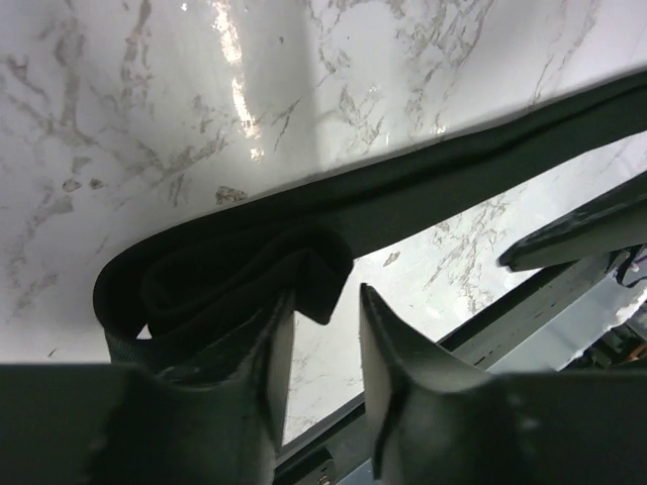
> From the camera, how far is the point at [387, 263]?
Roughly 20.6 centimetres.
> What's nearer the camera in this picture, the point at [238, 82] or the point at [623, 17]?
The point at [238, 82].
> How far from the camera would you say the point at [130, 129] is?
Roughly 9.9 centimetres.
